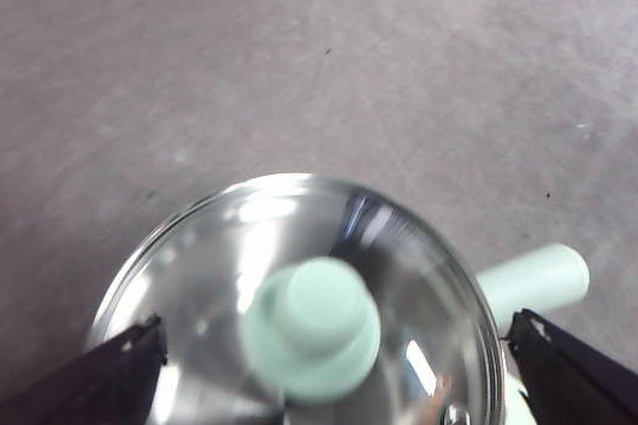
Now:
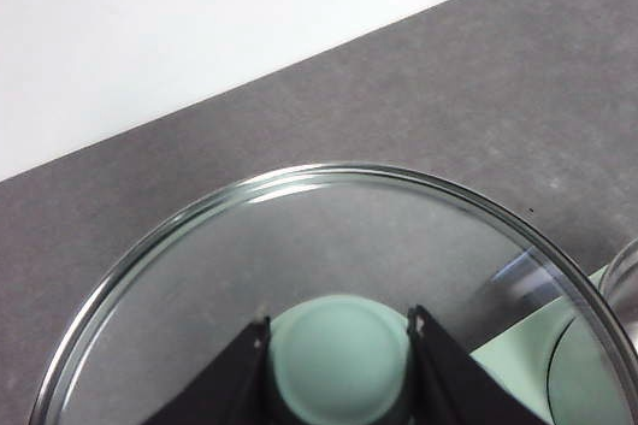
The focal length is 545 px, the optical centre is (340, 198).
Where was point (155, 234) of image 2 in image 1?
moved
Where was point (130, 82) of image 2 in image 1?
out of view
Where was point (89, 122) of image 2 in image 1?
out of view
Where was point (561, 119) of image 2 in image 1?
[188, 78]
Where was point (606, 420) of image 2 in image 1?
moved
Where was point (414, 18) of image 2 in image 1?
out of view
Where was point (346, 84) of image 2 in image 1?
out of view
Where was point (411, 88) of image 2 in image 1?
out of view
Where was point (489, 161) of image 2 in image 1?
[98, 143]
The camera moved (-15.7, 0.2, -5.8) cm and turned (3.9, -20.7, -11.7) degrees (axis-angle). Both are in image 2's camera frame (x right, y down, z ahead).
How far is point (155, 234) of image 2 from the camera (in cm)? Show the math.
In image 1: it moved, so can't triangulate
Estimated depth ~ 15.8 cm
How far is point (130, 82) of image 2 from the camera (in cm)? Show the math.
In image 1: out of view, so can't triangulate
Estimated depth ~ 51.3 cm
